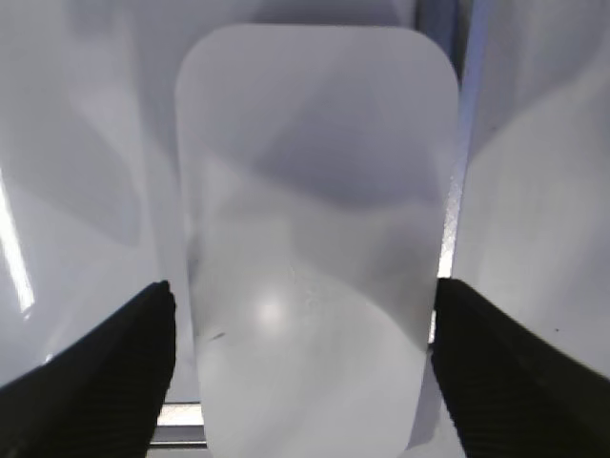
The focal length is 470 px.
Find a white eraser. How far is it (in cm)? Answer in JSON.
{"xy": [315, 191], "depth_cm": 10.7}
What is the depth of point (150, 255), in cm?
15.9
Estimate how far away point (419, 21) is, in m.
0.128
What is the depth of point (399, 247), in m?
0.112
